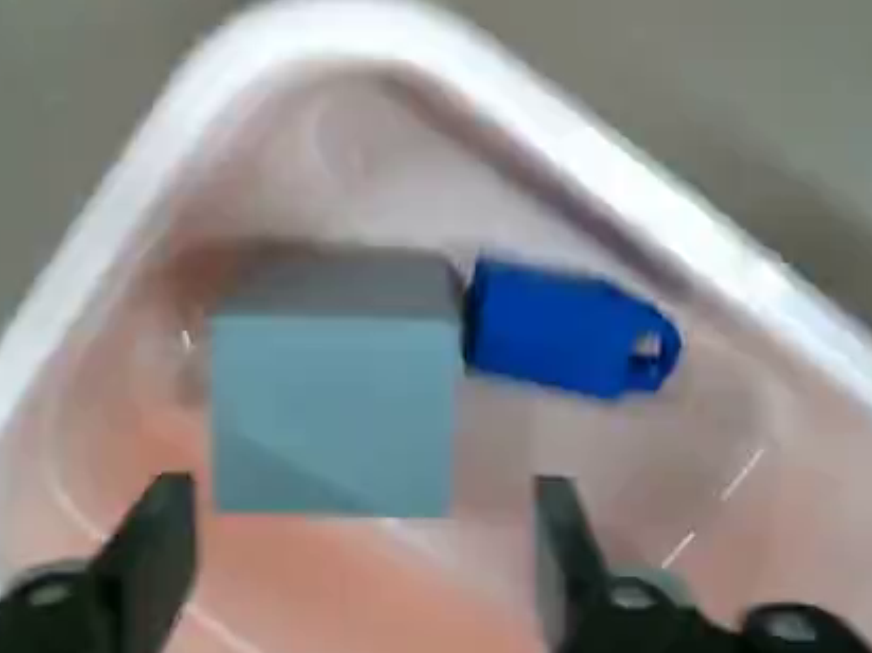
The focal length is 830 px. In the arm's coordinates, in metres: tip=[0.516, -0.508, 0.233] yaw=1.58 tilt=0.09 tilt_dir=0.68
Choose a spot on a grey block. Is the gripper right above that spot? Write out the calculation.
Grey block: at (334, 380)
Where the gripper would land: (372, 319)
Gap right in the picture ≈ -0.013 m
Gap up in the picture ≈ -0.020 m
Picture right, in the arm's axes = (cos(yaw), sin(yaw)) = (cos(1.58), sin(1.58)) = (-0.009, 1.000)
Picture up, in the arm's axes = (-sin(yaw), cos(yaw)) = (-1.000, -0.009)
Move = gap right × picture right + gap up × picture up = -0.013 × (-0.009, 1.000) + (-0.020) × (-1.000, -0.009) = (0.020, -0.013) m
New position = tip + move = (0.516, -0.508) + (0.020, -0.013) = (0.536, -0.521) m
Distance to move = √(0.020² + (-0.013)²) = 0.024 m
Lined up (within 0.02 m)? 0.024 ≥ 0.02, so no
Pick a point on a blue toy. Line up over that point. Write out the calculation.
Blue toy: at (573, 333)
Where the gripper would land: (372, 319)
Gap right in the picture ≈ 0.083 m
Gap up in the picture ≈ -0.025 m
Picture right, in the arm's axes = (cos(yaw), sin(yaw)) = (cos(1.58), sin(1.58)) = (-0.009, 1.000)
Picture up, in the arm's axes = (-sin(yaw), cos(yaw)) = (-1.000, -0.009)
Move = gap right × picture right + gap up × picture up = 0.083 × (-0.009, 1.000) + (-0.025) × (-1.000, -0.009) = (0.024, 0.083) m
New position = tip + move = (0.516, -0.508) + (0.024, 0.083) = (0.540, -0.425) m
Distance to move = √(0.024² + 0.083²) = 0.086 m
Lined up before moving (within 0.02 m)? 0.086 ≥ 0.02, so no
